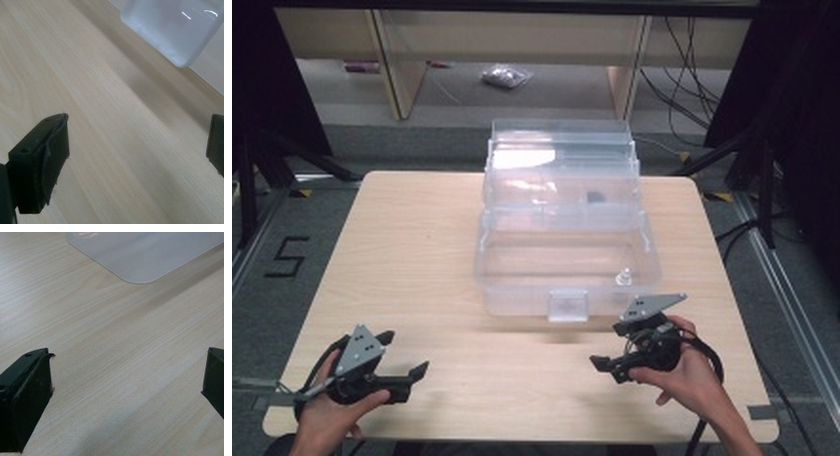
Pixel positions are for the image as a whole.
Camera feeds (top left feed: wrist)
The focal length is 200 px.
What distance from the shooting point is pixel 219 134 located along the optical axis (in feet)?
0.293

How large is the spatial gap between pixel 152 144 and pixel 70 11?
7.35 inches

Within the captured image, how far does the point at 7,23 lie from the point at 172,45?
0.712 ft

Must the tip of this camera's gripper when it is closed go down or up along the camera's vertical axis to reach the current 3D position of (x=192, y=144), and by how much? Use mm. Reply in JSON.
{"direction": "down", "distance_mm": 19}

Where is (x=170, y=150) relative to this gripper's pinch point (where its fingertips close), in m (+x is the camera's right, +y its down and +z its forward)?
(0.034, 0.024, 0.048)

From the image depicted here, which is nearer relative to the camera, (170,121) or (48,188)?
(48,188)

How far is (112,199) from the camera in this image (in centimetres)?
15.1

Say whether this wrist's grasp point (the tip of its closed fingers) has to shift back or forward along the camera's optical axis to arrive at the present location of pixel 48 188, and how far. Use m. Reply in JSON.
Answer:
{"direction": "back", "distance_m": 0.037}

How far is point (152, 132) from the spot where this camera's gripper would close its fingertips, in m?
0.061

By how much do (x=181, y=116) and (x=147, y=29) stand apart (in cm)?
7.6

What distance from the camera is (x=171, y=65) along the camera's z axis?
19.2cm

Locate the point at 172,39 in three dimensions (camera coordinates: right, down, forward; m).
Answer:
(0.040, -0.047, 0.131)

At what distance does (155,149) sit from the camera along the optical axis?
0.530 ft

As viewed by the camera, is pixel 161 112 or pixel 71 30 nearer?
pixel 161 112

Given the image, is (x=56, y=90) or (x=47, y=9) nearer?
(x=56, y=90)

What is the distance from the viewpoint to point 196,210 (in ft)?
0.459

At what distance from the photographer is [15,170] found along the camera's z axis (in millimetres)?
67

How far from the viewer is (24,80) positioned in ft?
0.690

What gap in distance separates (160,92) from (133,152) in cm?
5.9

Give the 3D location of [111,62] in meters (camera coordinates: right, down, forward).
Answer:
(0.000, -0.049, 0.203)

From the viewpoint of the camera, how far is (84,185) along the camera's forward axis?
0.158m

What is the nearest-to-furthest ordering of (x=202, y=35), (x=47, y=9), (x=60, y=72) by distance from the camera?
1. (x=202, y=35)
2. (x=60, y=72)
3. (x=47, y=9)

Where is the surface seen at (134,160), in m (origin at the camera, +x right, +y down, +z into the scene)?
(0.018, 0.038, 0.161)

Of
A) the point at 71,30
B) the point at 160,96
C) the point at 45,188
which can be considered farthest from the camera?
the point at 71,30

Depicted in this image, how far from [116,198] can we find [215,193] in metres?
0.072

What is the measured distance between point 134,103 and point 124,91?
0.016 metres

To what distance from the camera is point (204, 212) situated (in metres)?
0.139
